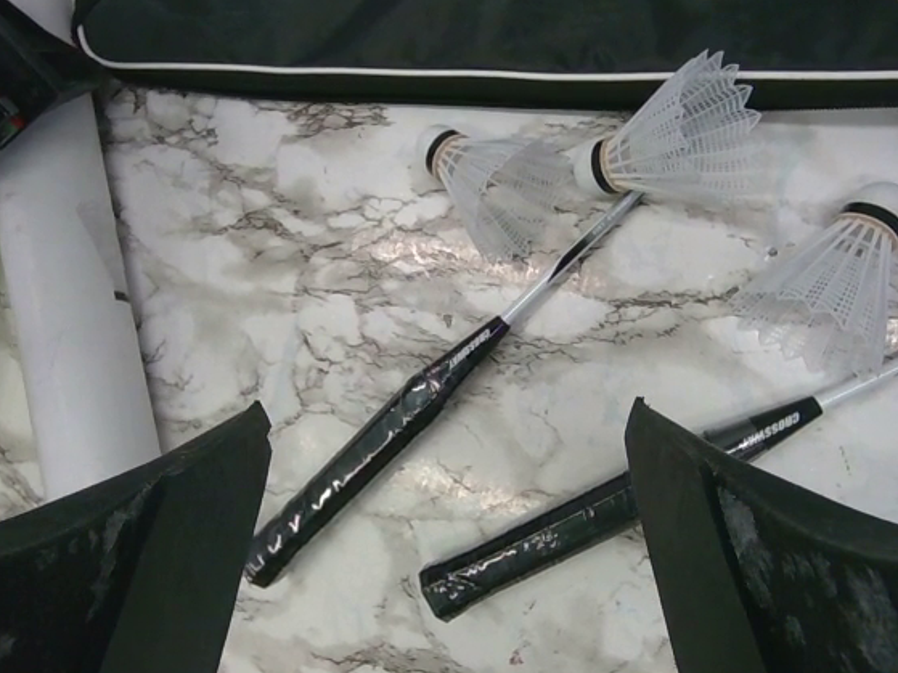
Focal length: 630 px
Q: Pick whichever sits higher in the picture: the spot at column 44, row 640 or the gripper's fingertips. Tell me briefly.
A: In the picture, the gripper's fingertips appear higher than the spot at column 44, row 640.
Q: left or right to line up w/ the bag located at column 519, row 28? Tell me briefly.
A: From what I can see, right.
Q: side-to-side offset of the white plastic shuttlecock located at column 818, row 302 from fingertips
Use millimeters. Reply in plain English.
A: For the white plastic shuttlecock located at column 818, row 302: 148 mm to the right.
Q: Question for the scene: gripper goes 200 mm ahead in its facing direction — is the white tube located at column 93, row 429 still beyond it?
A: no
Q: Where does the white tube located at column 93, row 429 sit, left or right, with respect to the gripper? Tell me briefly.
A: The white tube located at column 93, row 429? left.
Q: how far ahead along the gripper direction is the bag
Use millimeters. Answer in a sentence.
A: I'd say 239 mm.
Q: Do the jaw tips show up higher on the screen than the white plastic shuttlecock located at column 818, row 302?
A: No.
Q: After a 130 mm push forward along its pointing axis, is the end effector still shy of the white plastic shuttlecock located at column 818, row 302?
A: no
